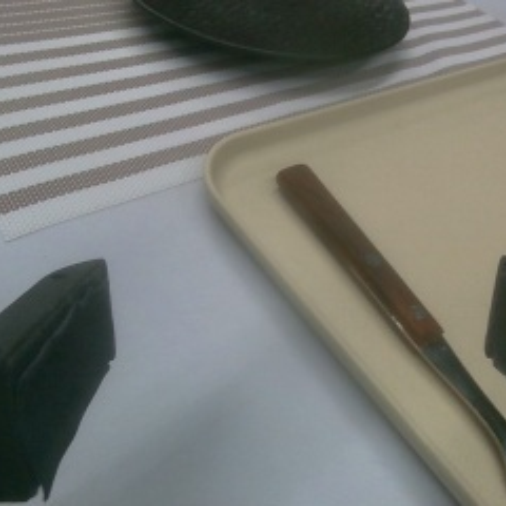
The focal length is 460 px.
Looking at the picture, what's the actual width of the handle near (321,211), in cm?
1.4
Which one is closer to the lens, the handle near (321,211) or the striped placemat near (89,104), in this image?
handle
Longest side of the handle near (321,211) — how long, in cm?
9.7
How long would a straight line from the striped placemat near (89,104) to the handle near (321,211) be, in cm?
13.9
